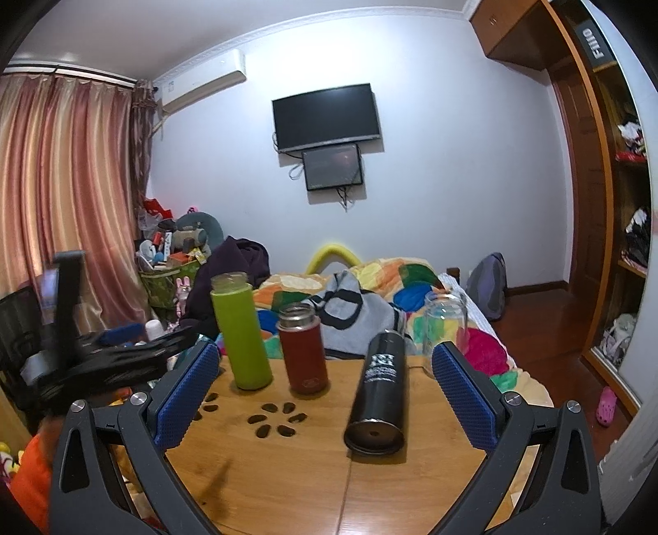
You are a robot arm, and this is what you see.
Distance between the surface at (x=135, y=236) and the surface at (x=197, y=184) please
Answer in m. 0.73 m or so.
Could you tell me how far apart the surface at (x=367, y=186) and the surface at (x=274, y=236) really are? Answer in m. Estimated: 0.80 m.
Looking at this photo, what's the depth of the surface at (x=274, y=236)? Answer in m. The surface at (x=274, y=236) sits about 1.95 m away.
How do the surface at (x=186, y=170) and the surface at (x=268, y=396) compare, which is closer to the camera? The surface at (x=268, y=396) is the nearer one.
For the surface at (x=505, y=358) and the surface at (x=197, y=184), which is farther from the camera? That's the surface at (x=197, y=184).
